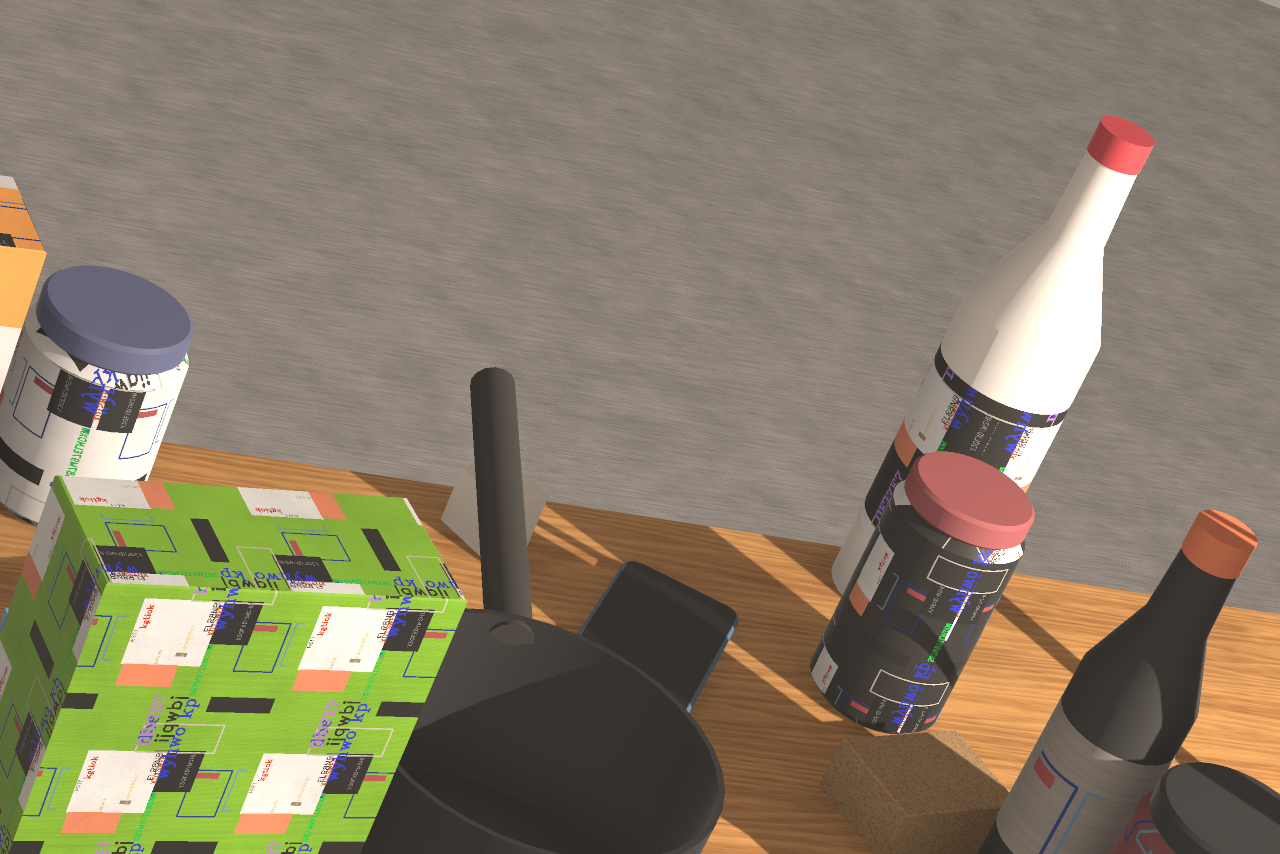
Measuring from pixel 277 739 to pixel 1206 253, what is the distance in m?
2.99

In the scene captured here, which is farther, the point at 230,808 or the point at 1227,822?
the point at 1227,822

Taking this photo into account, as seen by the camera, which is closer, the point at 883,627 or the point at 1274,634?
the point at 883,627

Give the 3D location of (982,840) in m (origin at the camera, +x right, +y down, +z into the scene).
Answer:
(0.169, 0.204, 1.654)

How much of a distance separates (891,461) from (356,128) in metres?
1.82

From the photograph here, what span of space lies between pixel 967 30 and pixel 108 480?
10.944 feet

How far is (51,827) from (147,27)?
2389mm

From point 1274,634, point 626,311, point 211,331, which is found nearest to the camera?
point 1274,634

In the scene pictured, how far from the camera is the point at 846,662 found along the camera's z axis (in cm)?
170.7

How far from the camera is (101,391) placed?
155.2 centimetres

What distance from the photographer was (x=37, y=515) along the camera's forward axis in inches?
62.42

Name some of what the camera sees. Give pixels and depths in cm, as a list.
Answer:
- box (914, 792): 162.5 cm

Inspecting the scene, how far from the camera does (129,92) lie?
3403 millimetres

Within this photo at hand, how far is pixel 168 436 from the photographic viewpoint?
2.88 m

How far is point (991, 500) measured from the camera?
167.9cm

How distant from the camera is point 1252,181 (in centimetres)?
439.2

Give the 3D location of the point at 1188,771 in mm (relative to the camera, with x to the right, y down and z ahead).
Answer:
(253, 159, 1541)

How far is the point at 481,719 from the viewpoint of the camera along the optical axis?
5.017ft
